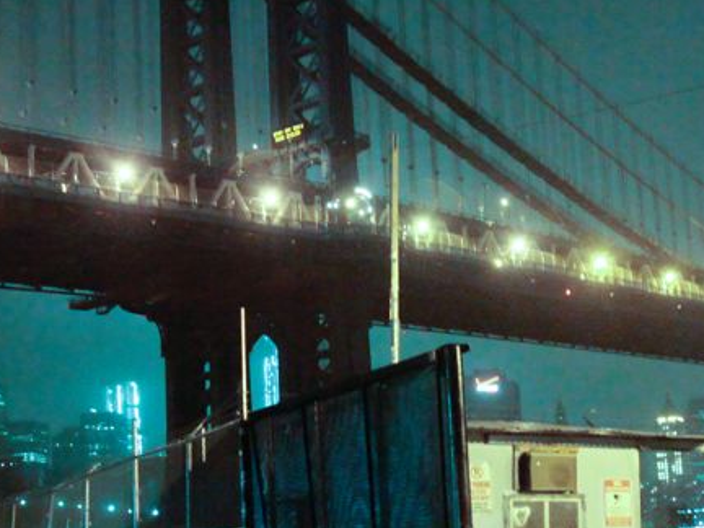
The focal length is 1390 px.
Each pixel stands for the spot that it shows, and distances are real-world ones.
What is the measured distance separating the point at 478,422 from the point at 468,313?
6152cm

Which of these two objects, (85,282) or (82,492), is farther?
(85,282)

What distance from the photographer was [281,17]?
66716 millimetres

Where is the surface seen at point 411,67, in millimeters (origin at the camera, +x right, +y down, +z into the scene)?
(3397, -11257, 80144)

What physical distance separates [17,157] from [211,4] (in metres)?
13.5

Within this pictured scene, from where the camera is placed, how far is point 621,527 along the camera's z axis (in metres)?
14.0

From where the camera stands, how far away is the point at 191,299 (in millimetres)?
70659

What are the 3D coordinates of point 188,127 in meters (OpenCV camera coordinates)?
(-8.52, -7.06, 72.30)

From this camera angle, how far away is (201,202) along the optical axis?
63.7m

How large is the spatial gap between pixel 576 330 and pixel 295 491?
67.4m

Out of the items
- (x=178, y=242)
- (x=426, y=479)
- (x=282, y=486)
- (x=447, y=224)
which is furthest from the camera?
(x=447, y=224)

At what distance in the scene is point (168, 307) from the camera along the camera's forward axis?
72.1 metres

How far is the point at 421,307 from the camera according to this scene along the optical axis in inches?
2790

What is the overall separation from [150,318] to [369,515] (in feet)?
217

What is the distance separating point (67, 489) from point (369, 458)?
9.84m

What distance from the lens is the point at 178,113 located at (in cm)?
7299

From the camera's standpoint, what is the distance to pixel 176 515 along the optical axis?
2093 inches

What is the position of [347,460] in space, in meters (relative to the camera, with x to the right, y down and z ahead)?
(-0.04, 1.76, 12.43)

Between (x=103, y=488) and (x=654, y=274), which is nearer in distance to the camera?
(x=103, y=488)

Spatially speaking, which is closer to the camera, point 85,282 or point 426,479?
point 426,479

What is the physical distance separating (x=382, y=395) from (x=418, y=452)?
0.72 meters

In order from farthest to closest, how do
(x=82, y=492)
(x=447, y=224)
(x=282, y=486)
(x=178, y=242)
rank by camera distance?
(x=447, y=224)
(x=178, y=242)
(x=82, y=492)
(x=282, y=486)

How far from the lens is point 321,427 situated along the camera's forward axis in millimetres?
12911
